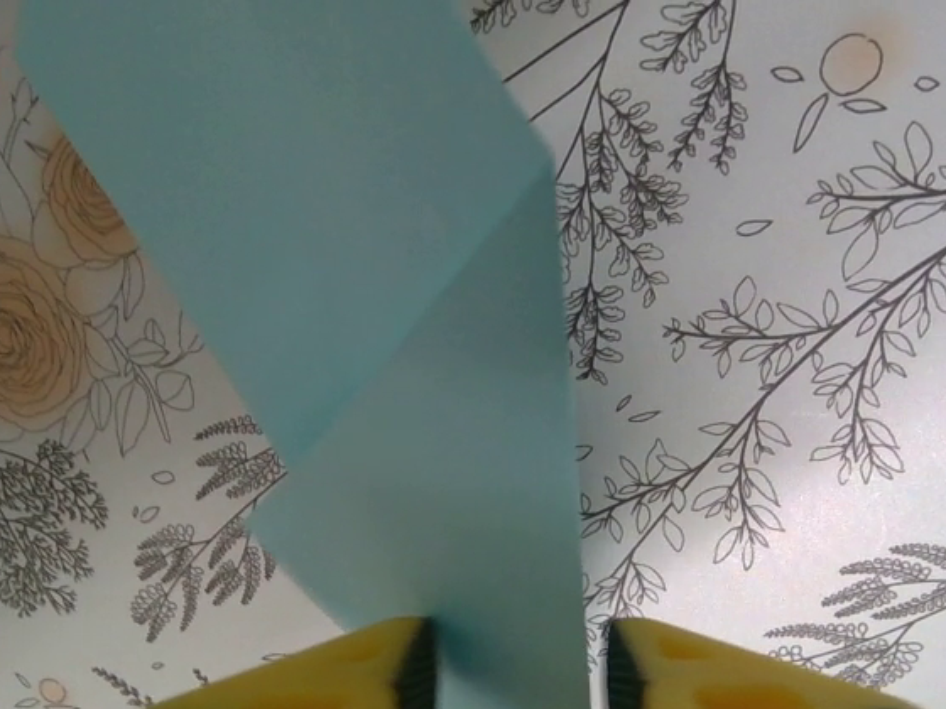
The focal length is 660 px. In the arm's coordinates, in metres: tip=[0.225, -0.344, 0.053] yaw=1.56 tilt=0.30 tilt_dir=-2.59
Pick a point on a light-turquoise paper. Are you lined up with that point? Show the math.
Light-turquoise paper: at (323, 164)
Where the gripper would land: (536, 588)
Offset right in the image ≈ -0.040 m
Offset up in the image ≈ 0.073 m
Image right, in the arm's axes = (cos(yaw), sin(yaw)) = (cos(1.56), sin(1.56)) = (0.011, 1.000)
Image up, in the arm's axes = (-sin(yaw), cos(yaw)) = (-1.000, 0.011)
Move = offset right * image right + offset up * image up = -0.040 * (0.011, 1.000) + 0.073 * (-1.000, 0.011) = (-0.073, -0.039) m
Target = tip + move = (0.225, -0.344) + (-0.073, -0.039) = (0.152, -0.383) m
Distance to move = sqrt((-0.073)^2 + (-0.039)^2) = 0.083 m
Lined up (within 0.02 m)? 0.083 >= 0.02, so no
